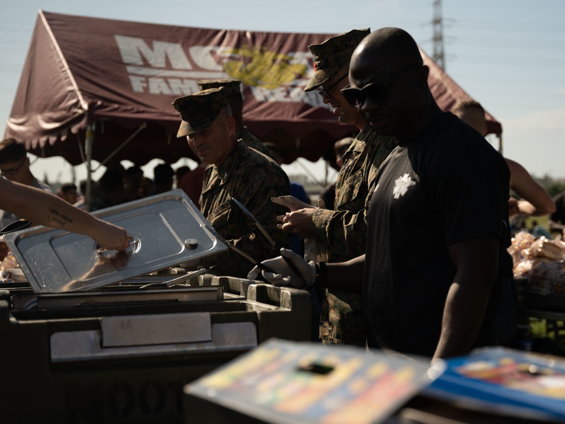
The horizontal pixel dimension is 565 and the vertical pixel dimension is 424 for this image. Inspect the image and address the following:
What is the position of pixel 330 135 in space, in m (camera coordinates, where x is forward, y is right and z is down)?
(10.69, 0.74, -1.18)

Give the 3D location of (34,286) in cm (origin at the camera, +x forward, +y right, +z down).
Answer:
(229, -82, 25)

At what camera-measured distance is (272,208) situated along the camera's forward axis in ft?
10.8

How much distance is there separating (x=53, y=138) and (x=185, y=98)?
6001 millimetres

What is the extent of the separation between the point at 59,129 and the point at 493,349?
28.0 feet

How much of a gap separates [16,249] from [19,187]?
0.23 metres

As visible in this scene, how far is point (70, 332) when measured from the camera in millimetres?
1726

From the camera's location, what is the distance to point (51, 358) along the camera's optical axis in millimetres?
1689

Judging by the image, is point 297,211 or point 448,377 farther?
point 297,211

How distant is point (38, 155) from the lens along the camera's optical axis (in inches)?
414

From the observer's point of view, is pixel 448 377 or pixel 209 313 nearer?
pixel 448 377

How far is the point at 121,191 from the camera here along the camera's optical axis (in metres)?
7.89

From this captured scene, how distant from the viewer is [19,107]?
10545 millimetres

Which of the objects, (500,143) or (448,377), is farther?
(500,143)

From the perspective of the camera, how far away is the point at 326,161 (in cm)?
1213

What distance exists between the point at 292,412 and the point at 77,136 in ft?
29.3

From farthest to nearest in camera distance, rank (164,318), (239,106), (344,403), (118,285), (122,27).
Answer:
1. (122,27)
2. (239,106)
3. (118,285)
4. (164,318)
5. (344,403)

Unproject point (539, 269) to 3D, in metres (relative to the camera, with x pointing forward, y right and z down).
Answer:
(4.57, 1.70, 0.38)

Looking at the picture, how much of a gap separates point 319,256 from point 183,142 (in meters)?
8.20

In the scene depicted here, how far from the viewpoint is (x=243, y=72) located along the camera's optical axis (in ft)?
33.5

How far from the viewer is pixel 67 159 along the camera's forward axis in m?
10.9

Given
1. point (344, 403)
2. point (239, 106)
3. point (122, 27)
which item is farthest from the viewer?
point (122, 27)

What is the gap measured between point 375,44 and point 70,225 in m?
1.19
